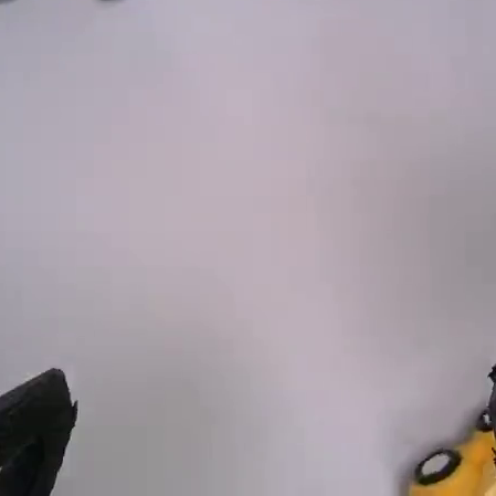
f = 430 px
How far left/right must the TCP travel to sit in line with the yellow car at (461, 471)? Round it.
4 in to the right
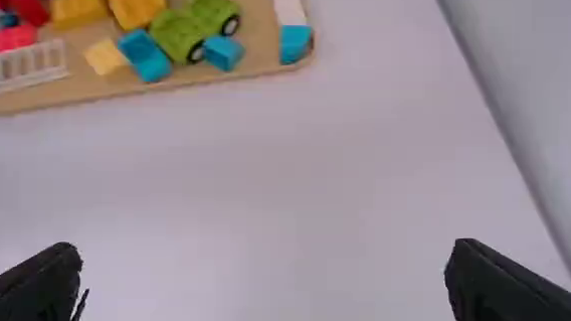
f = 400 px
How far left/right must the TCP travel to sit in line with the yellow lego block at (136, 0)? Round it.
6 in to the left
